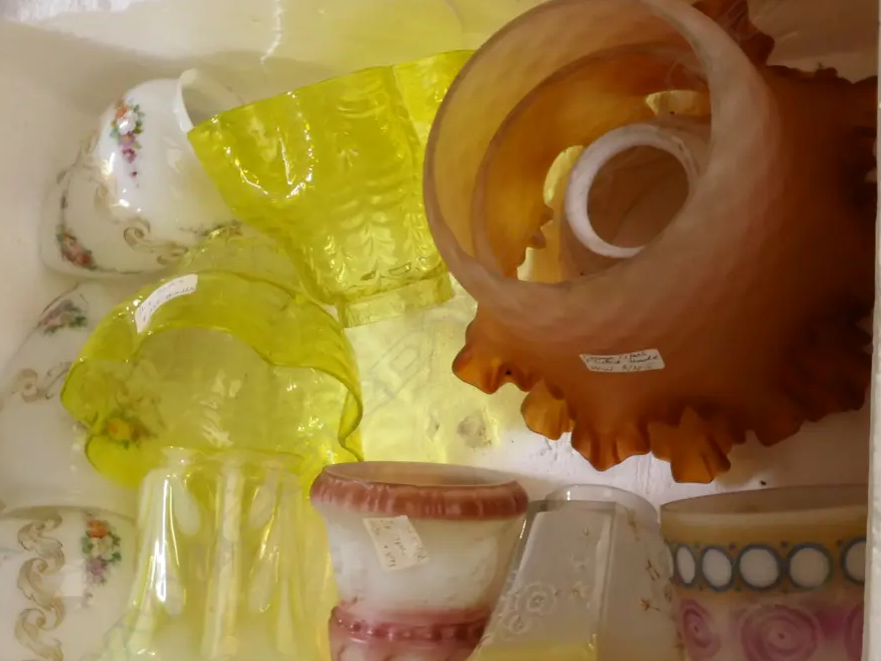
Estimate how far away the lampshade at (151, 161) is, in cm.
78.2
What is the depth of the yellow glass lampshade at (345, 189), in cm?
66.2
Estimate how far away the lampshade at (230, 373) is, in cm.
69.4
